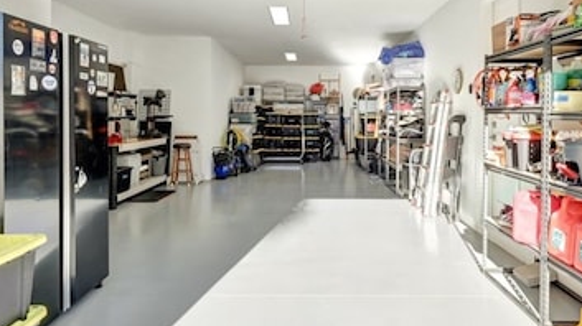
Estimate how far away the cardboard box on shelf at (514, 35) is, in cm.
272.9
